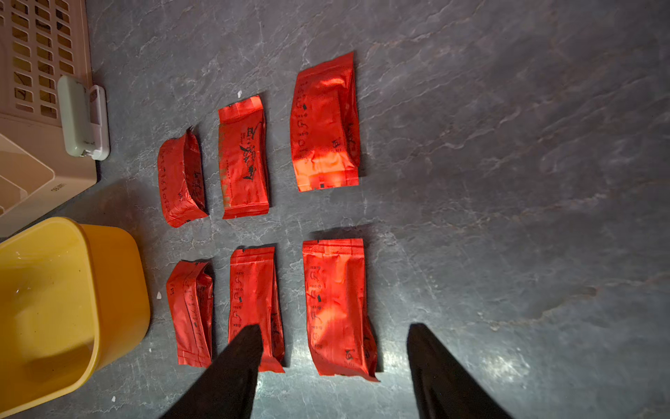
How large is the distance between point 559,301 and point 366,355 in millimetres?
125

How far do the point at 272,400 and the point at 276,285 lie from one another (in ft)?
0.323

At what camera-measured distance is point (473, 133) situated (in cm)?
16.4

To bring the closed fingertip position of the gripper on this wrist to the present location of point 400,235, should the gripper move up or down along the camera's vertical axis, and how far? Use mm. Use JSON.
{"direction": "up", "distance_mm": 30}

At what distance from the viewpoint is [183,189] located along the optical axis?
0.248 metres

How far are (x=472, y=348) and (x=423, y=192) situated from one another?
0.339 ft

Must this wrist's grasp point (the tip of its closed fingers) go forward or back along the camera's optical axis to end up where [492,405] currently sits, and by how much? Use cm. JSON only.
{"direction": "back", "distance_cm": 3.6}

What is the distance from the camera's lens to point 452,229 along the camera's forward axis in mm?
166

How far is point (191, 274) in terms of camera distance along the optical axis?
0.246 meters

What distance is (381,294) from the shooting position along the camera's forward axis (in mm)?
183

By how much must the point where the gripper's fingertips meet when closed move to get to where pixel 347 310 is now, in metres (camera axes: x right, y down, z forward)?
(0.011, 0.022, 0.081)

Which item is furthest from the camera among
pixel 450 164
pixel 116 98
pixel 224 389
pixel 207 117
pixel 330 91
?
pixel 116 98

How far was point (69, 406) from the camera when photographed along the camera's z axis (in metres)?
0.353

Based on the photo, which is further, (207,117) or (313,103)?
(207,117)

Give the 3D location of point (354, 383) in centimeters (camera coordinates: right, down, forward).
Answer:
(1.9, 13.1, 18.8)

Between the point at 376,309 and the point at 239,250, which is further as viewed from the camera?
the point at 239,250

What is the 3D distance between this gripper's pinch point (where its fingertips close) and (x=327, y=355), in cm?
9.9

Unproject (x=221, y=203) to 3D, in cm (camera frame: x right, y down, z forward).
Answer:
(-11.9, -0.4, 25.5)

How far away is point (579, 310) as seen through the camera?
138mm

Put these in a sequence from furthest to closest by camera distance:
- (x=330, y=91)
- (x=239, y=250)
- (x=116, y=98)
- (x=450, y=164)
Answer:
1. (x=116, y=98)
2. (x=239, y=250)
3. (x=330, y=91)
4. (x=450, y=164)

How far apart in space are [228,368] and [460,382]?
6.8 centimetres

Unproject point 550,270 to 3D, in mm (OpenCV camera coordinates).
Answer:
(135, 37, 144)

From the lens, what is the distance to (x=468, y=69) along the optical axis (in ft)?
0.548

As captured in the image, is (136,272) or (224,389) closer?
(224,389)

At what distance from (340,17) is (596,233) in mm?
238

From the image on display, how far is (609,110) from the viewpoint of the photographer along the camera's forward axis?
138 millimetres

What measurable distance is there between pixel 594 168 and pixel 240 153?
0.264m
